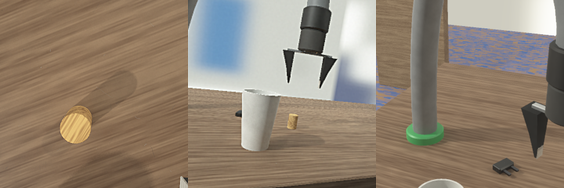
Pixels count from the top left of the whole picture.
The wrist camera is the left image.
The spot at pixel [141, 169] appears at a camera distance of 227mm.
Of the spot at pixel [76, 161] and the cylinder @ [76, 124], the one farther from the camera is the spot at pixel [76, 161].
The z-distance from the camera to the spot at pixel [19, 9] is 211mm.
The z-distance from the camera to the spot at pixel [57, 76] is 217mm.
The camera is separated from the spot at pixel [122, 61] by 215mm.
